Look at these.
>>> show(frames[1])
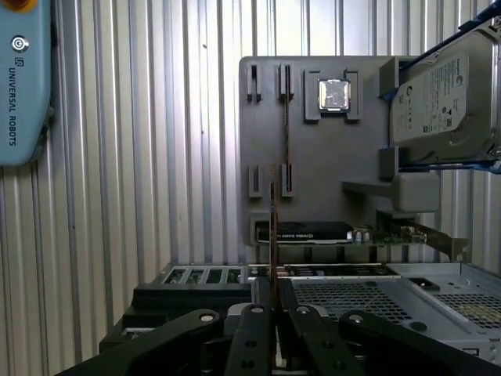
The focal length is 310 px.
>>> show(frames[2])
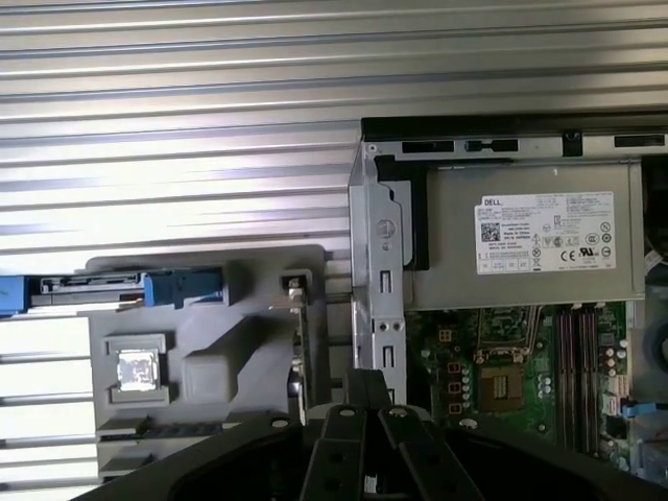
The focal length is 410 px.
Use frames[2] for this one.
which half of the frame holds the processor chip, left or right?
left

